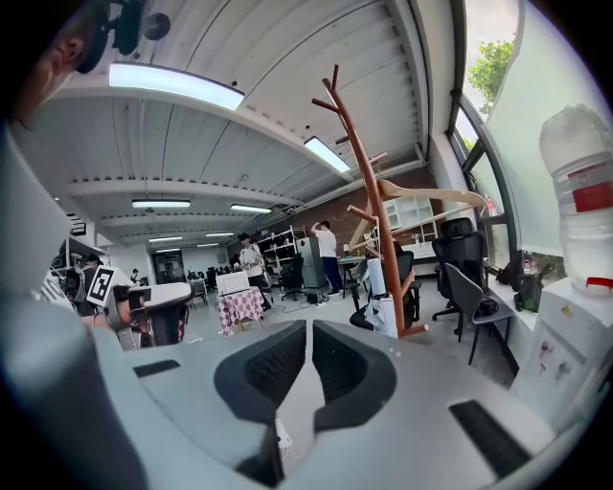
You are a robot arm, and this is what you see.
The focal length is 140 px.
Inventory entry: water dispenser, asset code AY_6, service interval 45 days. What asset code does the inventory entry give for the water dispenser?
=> The water dispenser's asset code is AY_6.
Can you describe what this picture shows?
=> A wide fisheye view from a gripper shows a bright, open workspace with a wooden coat rack, office chairs, a water dispenser and several people in the background.
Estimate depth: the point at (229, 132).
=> I'd say 1.55 m.
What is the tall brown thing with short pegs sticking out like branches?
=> A wooden coat rack
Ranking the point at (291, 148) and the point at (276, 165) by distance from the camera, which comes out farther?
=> Looks like the point at (276, 165).
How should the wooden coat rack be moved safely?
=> Grip its main upright firmly and keep it vertical so it doesn't tip over.
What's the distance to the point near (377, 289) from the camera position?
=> Estimated at 0.33 m.
